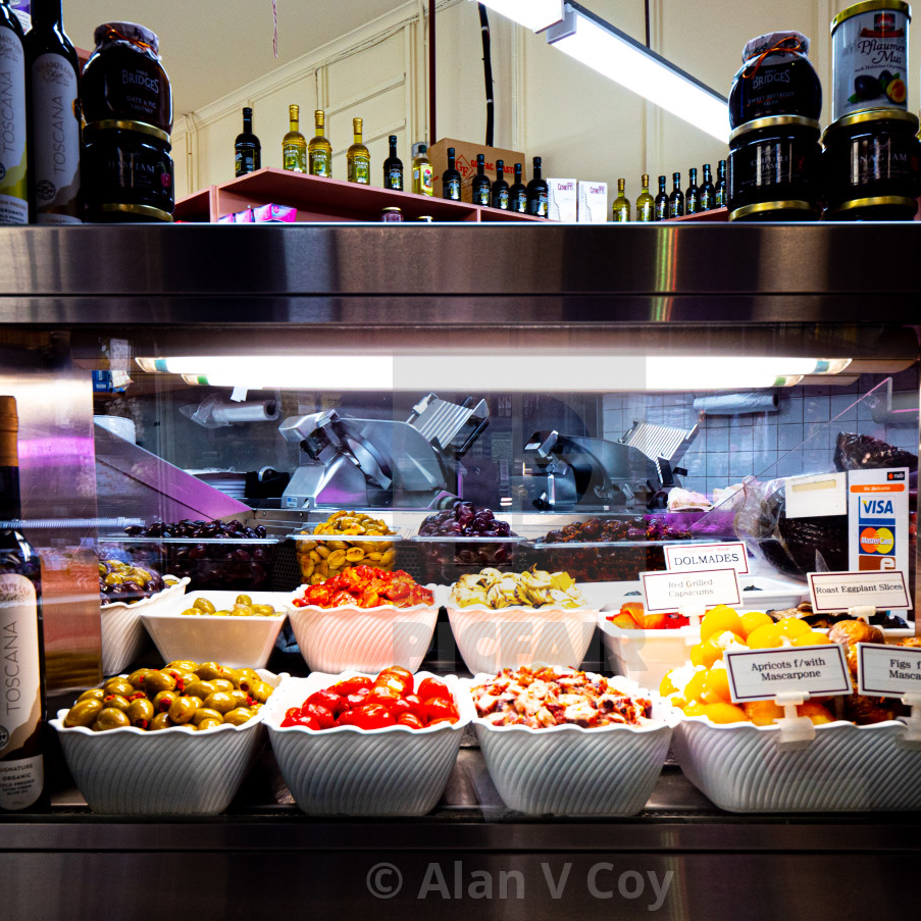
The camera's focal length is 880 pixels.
Let's figure out how wide the glass jar of jam at (126,78) is. (Unit: m)
The real width of the glass jar of jam at (126,78) is roughly 0.080 m.

real length of the price label card at (786,672) (m)?
The object referred to as the price label card at (786,672) is roughly 0.095 m long.

From this vantage point, how far off is the glass jar of jam at (126,78) (m)?
The glass jar of jam at (126,78) appears at a camera distance of 0.681 m.

